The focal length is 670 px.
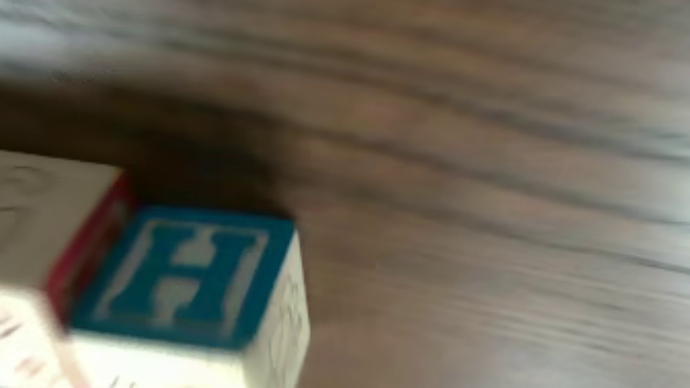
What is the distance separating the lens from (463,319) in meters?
0.128

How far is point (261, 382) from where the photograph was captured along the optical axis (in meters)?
0.105

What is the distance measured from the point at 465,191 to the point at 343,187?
0.020 metres

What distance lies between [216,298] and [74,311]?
2.1 cm

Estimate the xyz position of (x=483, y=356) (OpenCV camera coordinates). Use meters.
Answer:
(0.028, 0.033, 0.134)

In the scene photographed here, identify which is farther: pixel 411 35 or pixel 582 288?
pixel 582 288

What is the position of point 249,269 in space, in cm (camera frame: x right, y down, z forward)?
(-1.5, 1.2, 10.9)

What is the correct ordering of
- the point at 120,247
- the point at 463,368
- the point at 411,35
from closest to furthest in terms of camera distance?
the point at 411,35, the point at 120,247, the point at 463,368

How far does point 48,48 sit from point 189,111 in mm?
24

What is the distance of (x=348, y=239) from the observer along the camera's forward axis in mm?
120

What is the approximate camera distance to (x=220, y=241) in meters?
0.114

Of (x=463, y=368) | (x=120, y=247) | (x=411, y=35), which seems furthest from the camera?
(x=463, y=368)

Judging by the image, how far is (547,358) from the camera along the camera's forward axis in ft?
0.429

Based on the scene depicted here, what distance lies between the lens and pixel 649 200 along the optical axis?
0.333ft

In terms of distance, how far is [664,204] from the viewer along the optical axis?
0.101 m

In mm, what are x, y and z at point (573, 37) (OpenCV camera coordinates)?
(30, -21, 87)

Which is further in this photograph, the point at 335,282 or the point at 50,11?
the point at 335,282

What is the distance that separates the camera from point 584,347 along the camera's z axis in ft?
0.416

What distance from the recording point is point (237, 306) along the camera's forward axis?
0.337ft

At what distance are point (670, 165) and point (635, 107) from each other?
0.039ft

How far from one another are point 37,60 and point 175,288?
4.2 centimetres

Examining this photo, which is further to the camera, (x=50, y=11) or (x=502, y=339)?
(x=502, y=339)

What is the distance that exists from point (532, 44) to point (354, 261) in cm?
5.3
